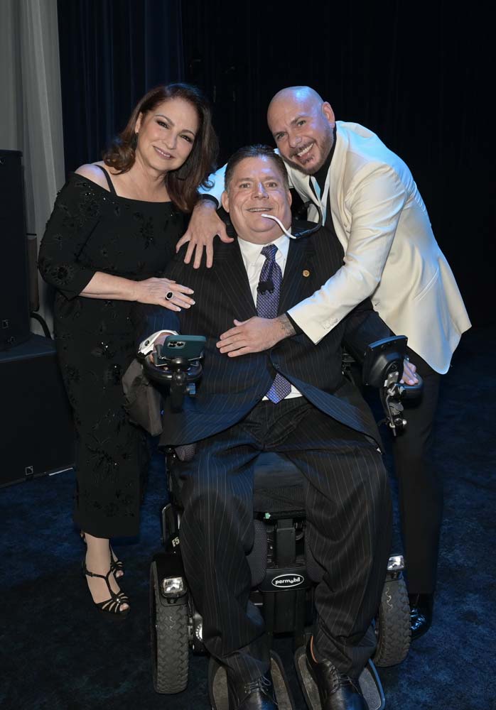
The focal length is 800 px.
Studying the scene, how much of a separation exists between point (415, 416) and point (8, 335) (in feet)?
6.48

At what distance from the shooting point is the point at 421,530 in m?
2.33

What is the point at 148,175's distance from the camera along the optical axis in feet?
7.77

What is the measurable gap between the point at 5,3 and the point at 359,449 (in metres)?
3.14

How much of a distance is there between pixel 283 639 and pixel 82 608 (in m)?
0.67

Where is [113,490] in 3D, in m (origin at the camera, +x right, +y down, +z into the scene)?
(-0.43, 0.43, 2.52)

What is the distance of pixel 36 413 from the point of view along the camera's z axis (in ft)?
11.4

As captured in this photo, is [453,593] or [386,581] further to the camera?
[453,593]

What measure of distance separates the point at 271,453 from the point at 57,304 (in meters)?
0.81

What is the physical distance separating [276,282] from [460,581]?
123 centimetres

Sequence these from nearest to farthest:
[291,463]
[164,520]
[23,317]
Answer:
[291,463] → [164,520] → [23,317]

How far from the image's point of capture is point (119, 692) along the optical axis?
85.4 inches

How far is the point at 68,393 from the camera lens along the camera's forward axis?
96.3 inches

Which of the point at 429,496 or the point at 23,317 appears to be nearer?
the point at 429,496

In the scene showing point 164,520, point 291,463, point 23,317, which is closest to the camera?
point 291,463

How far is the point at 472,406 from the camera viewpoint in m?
4.45

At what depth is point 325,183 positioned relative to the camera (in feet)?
7.55

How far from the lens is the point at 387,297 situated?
229 centimetres

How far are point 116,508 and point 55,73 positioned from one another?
257 cm

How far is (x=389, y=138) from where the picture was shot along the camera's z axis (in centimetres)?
561

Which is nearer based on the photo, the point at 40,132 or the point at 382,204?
the point at 382,204

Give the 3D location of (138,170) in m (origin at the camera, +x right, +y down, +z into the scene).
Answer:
(-0.33, -0.55, 2.36)

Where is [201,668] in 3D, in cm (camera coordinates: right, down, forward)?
(-13, 90, 229)
